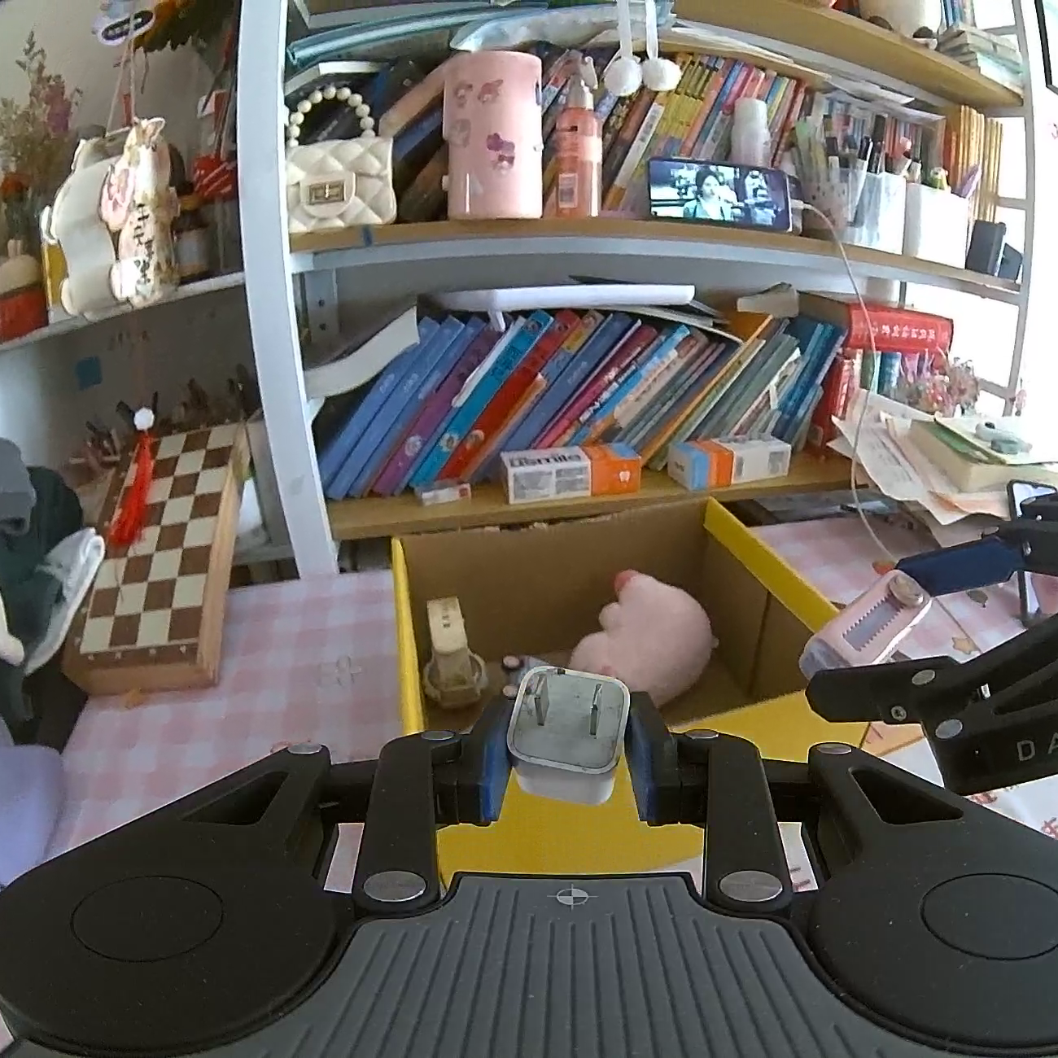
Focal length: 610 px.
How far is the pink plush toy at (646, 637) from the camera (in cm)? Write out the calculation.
Physical size ≈ 7.9 cm
Opposite edges: (599, 617), (707, 664)
Size in pixels = sqrt((707 - 599)^2 + (664 - 617)^2) = 118 px
Distance = focal length * physical size / size in pixels = 610 * 7.9 / 118 = 40.8 cm
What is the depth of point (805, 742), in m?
0.28
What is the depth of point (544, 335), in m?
0.60
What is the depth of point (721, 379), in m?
0.67
